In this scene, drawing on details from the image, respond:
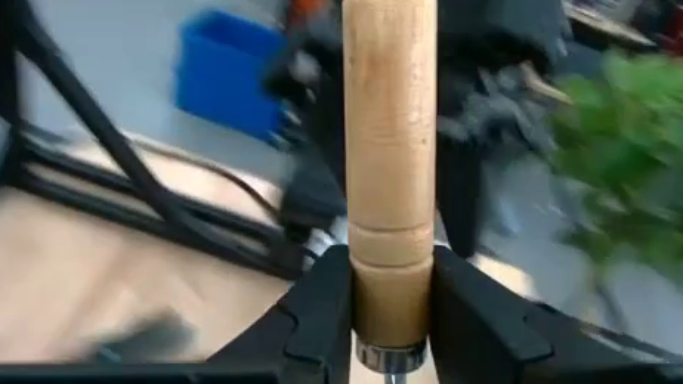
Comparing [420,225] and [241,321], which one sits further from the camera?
[241,321]

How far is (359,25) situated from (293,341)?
0.05 m

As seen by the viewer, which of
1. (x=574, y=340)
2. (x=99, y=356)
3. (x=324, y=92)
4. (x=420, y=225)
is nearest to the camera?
(x=574, y=340)

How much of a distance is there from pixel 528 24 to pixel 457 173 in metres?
0.09

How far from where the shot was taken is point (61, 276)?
529 mm

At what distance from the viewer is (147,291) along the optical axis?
0.55 meters

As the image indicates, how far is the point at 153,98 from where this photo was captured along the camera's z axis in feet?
7.64

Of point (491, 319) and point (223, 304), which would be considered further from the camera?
point (223, 304)

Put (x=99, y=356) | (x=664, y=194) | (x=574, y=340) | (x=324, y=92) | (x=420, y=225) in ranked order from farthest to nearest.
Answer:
(x=99, y=356)
(x=664, y=194)
(x=324, y=92)
(x=420, y=225)
(x=574, y=340)

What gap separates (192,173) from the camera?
2.377 feet

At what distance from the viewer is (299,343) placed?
0.207 ft

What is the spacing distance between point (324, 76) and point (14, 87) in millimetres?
445

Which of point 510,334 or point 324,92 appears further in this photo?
point 324,92

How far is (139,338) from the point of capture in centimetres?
49.5

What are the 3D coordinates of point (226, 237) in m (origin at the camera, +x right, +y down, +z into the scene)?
(-0.149, 0.059, 0.625)

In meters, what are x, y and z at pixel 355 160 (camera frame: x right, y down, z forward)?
(0.003, -0.006, 0.090)

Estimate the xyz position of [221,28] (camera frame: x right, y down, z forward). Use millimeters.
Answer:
(-598, -811, 2353)

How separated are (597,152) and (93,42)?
2.79 m

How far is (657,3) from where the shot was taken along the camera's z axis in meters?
3.91

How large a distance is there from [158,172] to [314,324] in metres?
0.69

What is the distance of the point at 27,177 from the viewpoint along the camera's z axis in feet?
1.96

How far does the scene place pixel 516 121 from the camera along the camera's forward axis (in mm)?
305
